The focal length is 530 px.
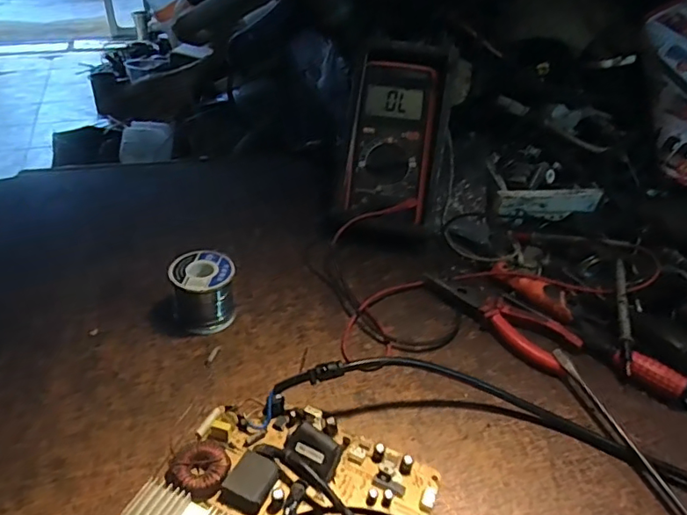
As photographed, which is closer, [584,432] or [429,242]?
[584,432]

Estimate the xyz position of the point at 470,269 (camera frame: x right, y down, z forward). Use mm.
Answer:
(131, 12, 550)

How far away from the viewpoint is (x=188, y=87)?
208.8 cm

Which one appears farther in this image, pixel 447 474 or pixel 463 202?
pixel 463 202

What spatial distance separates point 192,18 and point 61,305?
4.740 feet

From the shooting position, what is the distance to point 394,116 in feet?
1.902

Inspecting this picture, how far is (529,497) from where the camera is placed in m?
0.359

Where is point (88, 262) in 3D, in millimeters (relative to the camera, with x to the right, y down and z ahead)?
(-243, 5, 503)

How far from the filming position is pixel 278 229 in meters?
0.585

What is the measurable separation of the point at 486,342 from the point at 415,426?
0.119 m

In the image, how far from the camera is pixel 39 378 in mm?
395

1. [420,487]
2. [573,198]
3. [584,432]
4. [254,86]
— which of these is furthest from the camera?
[254,86]

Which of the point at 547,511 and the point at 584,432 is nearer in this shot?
the point at 547,511

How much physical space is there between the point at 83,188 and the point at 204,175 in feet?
0.482

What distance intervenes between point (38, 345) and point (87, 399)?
0.076 meters

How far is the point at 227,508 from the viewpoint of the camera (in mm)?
324

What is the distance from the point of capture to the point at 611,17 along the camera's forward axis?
774mm

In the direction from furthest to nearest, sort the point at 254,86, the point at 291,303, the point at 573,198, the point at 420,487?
the point at 254,86, the point at 573,198, the point at 291,303, the point at 420,487

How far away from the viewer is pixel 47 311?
45.2cm

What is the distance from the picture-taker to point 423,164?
1.891ft

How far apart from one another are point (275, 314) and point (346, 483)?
0.564 ft

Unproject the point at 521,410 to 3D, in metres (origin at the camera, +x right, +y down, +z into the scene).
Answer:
(0.136, 0.117, 0.410)

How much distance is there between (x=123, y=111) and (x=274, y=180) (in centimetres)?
230.2
